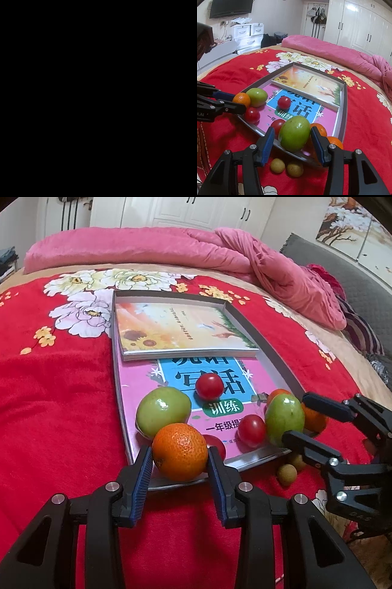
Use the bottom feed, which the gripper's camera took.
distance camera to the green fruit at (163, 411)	5 inches
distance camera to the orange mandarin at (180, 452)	4 inches
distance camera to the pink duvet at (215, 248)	23 inches
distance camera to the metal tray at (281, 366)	10 inches
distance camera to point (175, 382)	8 inches
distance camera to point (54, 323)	8 inches
